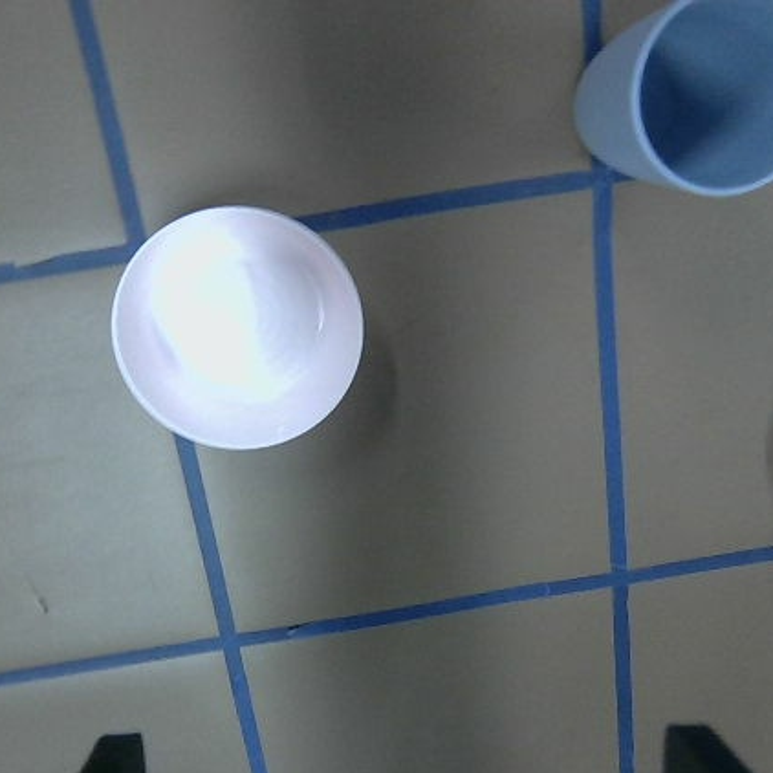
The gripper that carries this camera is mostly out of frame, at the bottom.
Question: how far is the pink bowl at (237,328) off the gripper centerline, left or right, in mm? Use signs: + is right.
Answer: -65

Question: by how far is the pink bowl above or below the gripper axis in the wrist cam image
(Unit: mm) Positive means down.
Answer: -85

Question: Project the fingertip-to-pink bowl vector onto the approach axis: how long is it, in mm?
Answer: 302

